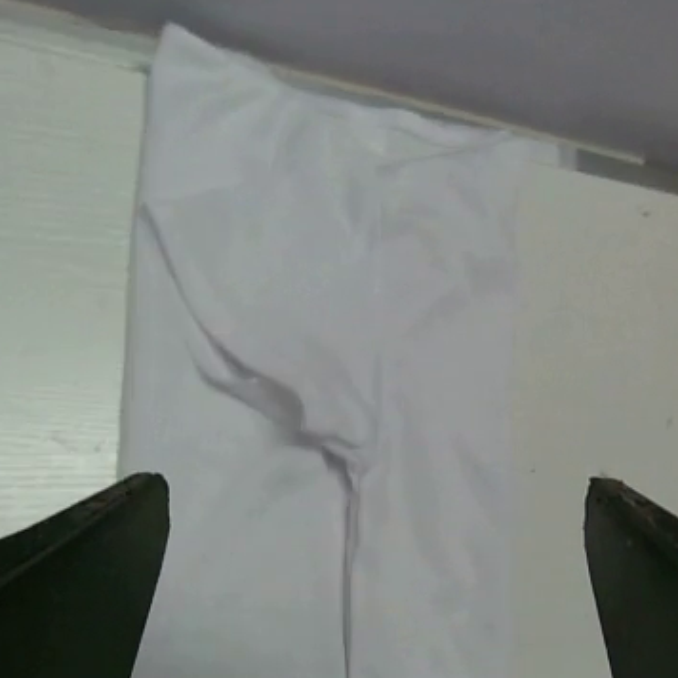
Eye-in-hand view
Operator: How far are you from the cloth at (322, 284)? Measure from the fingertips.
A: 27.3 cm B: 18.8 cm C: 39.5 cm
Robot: A: 27.3 cm
